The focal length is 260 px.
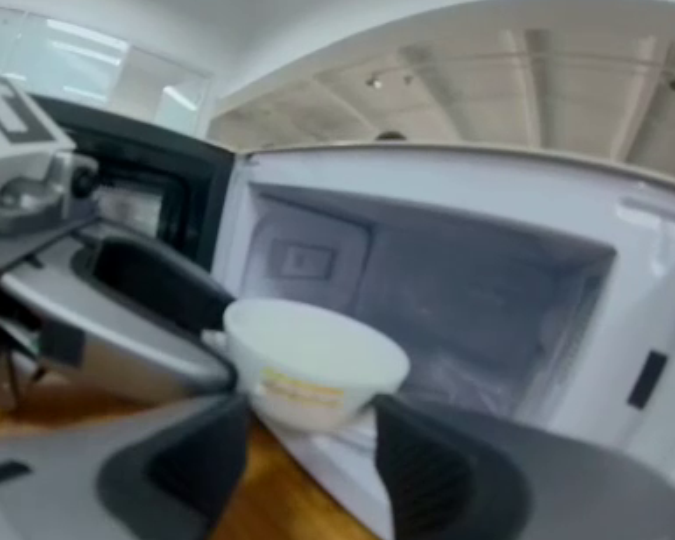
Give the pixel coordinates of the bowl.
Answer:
(312, 355)

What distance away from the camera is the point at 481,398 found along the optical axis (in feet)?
1.001

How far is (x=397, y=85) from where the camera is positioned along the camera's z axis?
3192mm

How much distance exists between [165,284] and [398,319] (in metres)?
0.369

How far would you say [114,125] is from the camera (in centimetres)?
14.9

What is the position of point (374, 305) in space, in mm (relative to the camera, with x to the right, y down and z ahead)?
(66, 63, 463)

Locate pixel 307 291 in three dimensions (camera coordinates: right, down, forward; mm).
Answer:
(-47, 35, 411)

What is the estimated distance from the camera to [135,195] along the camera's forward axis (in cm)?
19.6

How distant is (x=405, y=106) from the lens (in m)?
3.726

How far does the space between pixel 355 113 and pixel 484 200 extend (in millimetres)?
4929

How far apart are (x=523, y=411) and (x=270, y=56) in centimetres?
267.3

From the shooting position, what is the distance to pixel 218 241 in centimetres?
25.8

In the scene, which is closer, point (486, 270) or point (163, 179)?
point (163, 179)

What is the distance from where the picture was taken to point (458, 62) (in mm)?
2530

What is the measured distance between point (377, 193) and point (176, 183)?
0.625ft

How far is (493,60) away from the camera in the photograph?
2303 mm

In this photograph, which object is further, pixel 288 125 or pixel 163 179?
pixel 288 125

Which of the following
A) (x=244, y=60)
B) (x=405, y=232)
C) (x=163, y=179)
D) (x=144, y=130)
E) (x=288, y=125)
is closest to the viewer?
(x=144, y=130)
